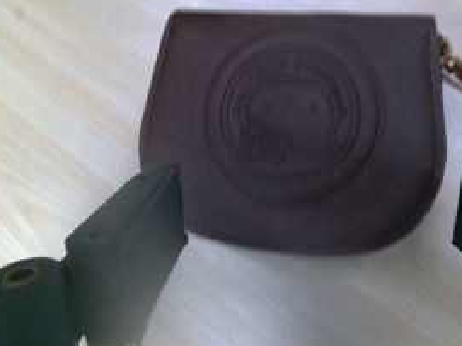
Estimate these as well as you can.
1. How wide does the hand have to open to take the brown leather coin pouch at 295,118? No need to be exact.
0.11 m
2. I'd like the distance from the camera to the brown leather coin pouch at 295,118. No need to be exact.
0.13 m
